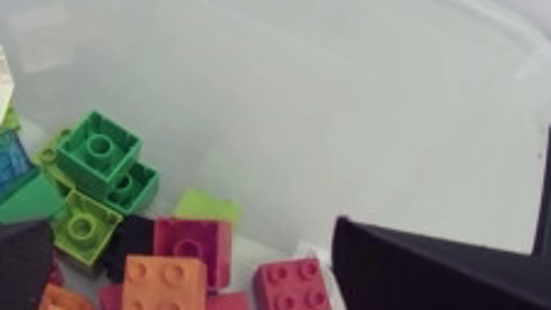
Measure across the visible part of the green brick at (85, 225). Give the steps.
True size ≈ 3.0 cm
Endpoints: (69, 256), (97, 204)
Size in the image = √((97 − 69)² + (256 − 204)²) = 59 px
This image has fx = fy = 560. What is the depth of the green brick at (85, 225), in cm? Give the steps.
Depth = focal length × true size / size in the image = 560 × 3.0 / 59 = 28.5 cm
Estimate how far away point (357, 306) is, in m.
0.09
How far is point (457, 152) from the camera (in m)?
0.18
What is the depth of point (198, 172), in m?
0.28
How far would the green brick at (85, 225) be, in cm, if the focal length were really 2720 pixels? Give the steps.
Depth = focal length × true size / size in the image = 2720 × 3.0 / 59 = 138.3 cm
